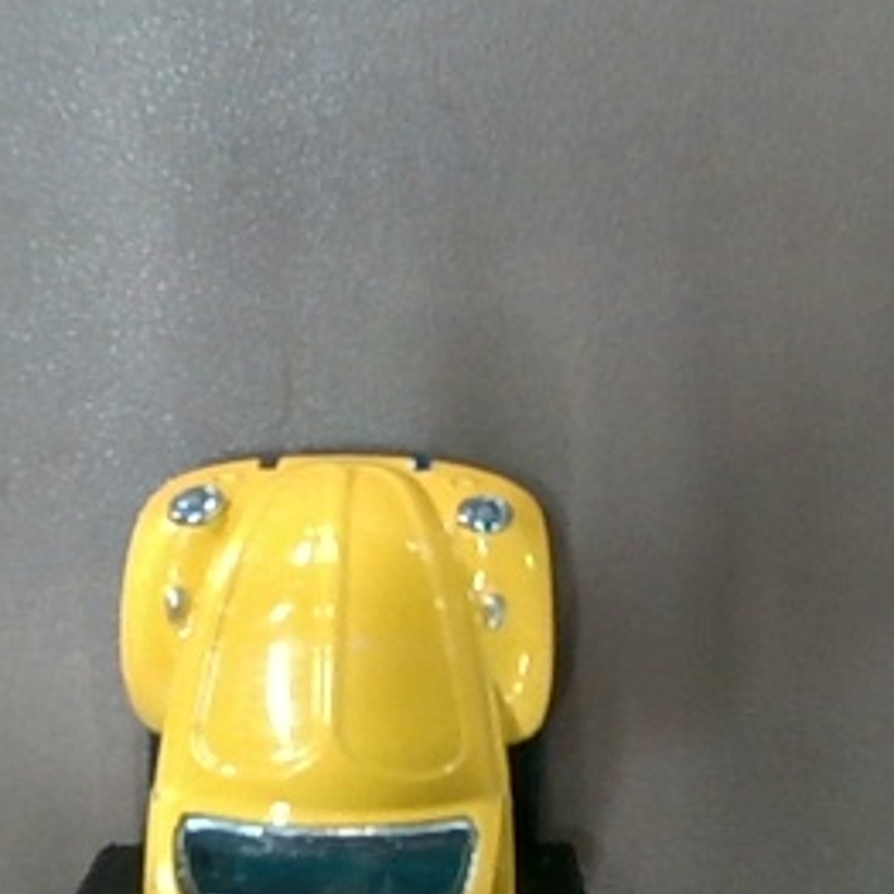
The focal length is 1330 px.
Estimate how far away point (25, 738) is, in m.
0.161
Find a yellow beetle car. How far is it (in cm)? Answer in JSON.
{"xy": [332, 619], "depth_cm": 13.2}
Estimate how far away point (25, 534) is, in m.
0.159
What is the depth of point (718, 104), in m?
0.150
